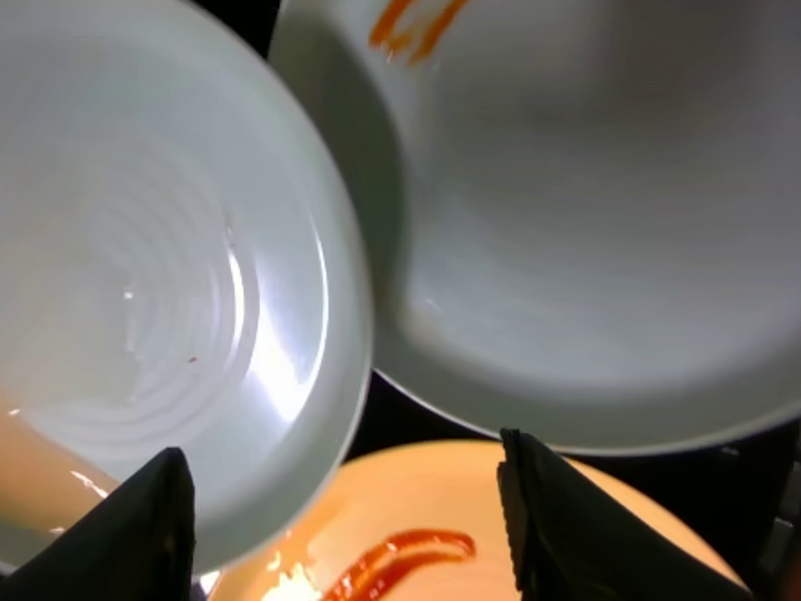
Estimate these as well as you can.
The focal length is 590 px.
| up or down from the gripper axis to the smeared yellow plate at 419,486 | down |
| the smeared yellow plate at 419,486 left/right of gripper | right |
